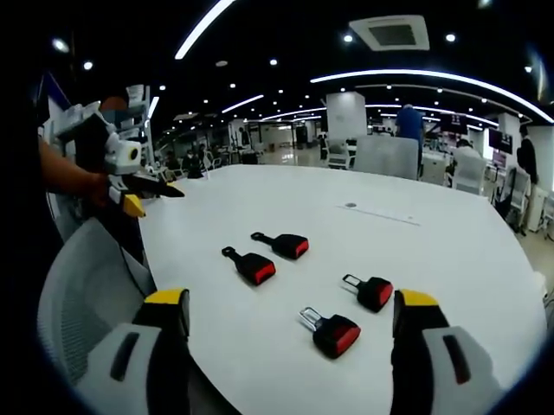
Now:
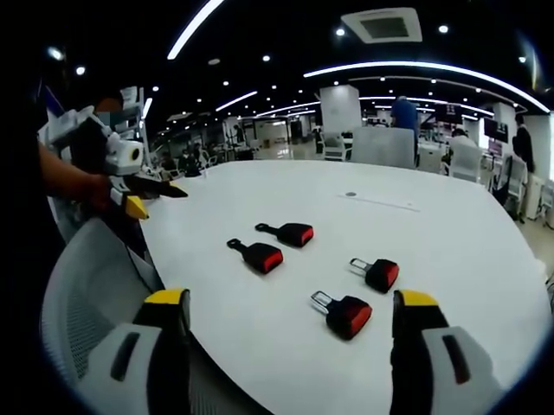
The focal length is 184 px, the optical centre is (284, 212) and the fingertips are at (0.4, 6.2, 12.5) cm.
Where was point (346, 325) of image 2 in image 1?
[332, 344]
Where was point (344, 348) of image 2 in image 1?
[329, 367]
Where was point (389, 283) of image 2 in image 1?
[381, 302]
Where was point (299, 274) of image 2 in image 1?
[292, 288]
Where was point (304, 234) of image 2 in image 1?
[299, 247]
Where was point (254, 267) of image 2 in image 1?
[247, 278]
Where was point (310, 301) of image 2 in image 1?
[298, 317]
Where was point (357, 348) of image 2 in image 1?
[342, 368]
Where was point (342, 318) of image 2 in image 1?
[329, 337]
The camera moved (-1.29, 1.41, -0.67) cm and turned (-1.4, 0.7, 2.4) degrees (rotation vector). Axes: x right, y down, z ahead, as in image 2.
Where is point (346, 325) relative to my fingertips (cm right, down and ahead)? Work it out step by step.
Match in image 1: (332, 344)
Lens distortion: significant, but it mostly cancels in the depth
Corrected for the turn = (332, 344) rotated by (1.4, -0.7, -2.4) degrees = (334, 335)
Shift in x = 334 - 346 = -12 px
Pixels from centre = 334 - 284 = 50 px
Depth = (focal length * move right - pixels from centre * move ahead) / shift = (184 * (-1.29) - 50 * (-0.67)) / (-12) = (-237.36 - (-33.5)) / (-12) = -203.86 / (-12) = 17.0 cm
Right of the camera ~ 6.9 cm
Down from the camera ~ 12.8 cm
Offset = (right, down, depth) - fingertips = (6.9, 12.8, 17.0) - (0.4, 6.2, 12.5) = (6.5, 6.6, 4.5) cm
Would closing now pinch that exact spot? no
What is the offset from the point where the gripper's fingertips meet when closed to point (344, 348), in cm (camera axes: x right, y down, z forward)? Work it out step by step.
Match in image 1: (329, 367)
Lens distortion: significant, but it mostly cancels in the depth
Corrected for the turn = (329, 367) rotated by (1.4, -0.7, -2.4) degrees = (332, 357)
Shift in x = 332 - 344 = -12 px
Pixels from centre = 332 - 284 = 48 px
Depth = (focal length * move right - pixels from centre * move ahead) / shift = (184 * (-1.29) - 48 * (-0.67)) / (-12) = (-237.36 - (-32.16)) / (-12) = -205.2 / (-12) = 17.1 cm
Right of the camera ~ 7.3 cm
Down from the camera ~ 16.9 cm
Offset = (right, down, depth) - fingertips = (7.3, 16.9, 17.1) - (0.4, 6.2, 12.5) = (6.9, 10.7, 4.6) cm
Would closing now pinch that exact spot? no
